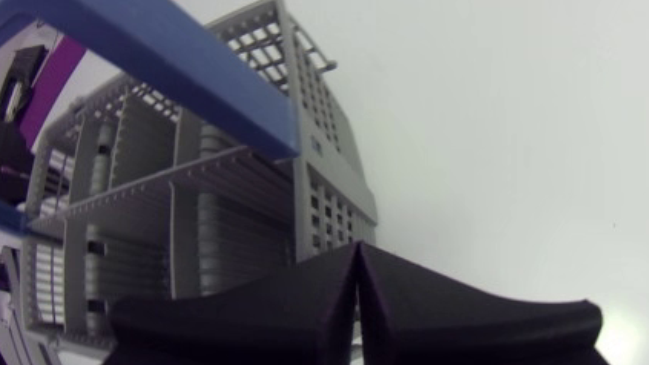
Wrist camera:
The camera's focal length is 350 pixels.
- How far from the camera would you say pixel (368, 172) is? Use centimeters.
- 22.7 centimetres.
- From the camera, how far is pixel (507, 88)? Use centimeters.
- 20.8 centimetres.
- Is the camera more than 31 centimetres away from pixel (588, 123)? Yes or no?
- No.
